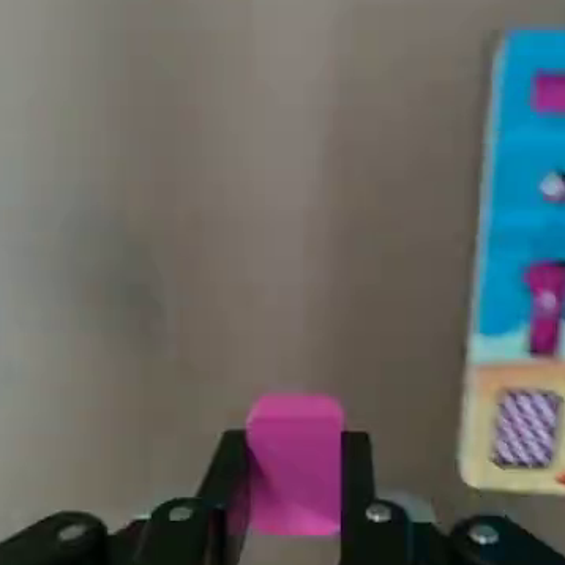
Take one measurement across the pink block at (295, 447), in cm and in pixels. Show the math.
Physical span ≈ 3.2 cm
Opposite edges: (295, 395), (295, 534)
Span in the image = 534 − 395 = 139 px
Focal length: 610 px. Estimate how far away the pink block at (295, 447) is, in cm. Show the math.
Depth = focal length × physical span / span in the image = 610 × 3.2 / 139 = 14.0 cm
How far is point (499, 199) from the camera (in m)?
0.215
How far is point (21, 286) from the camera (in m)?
0.244
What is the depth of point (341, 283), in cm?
23.5
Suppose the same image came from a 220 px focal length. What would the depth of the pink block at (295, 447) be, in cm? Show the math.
Depth = focal length × physical span / span in the image = 220 × 3.2 / 139 = 5.1 cm
